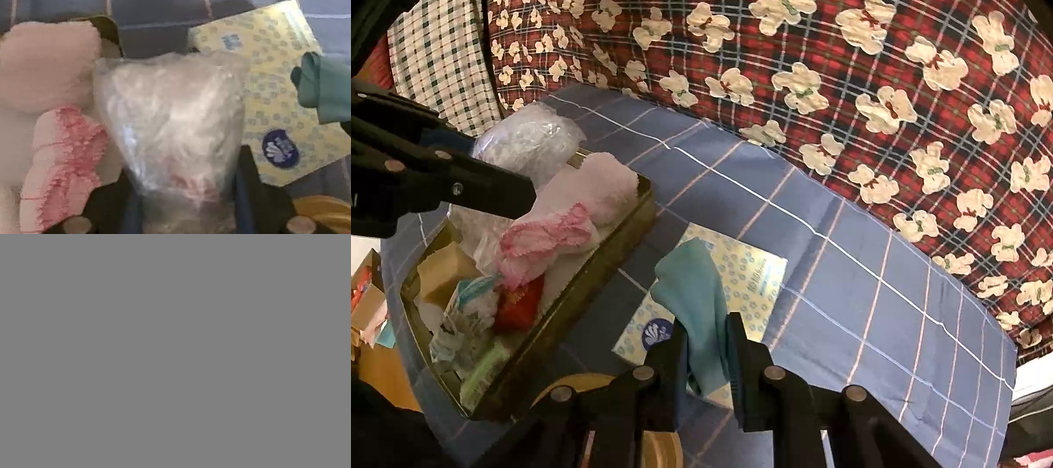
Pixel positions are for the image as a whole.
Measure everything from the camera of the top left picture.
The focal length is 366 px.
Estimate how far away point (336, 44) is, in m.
0.340
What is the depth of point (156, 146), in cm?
9.8
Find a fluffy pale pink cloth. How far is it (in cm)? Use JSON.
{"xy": [50, 63], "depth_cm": 23.3}
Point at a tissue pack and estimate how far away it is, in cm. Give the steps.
Position in the image: (278, 93)
Edges: (239, 14), (314, 171)
Span in the image = √((314 − 239)² + (171 − 14)²) = 174 px
True span ≈ 12.7 cm
Distance from the camera = focal length × true span / span in the image = 366 × 12.7 / 174 = 26.7 cm
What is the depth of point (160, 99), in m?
0.101
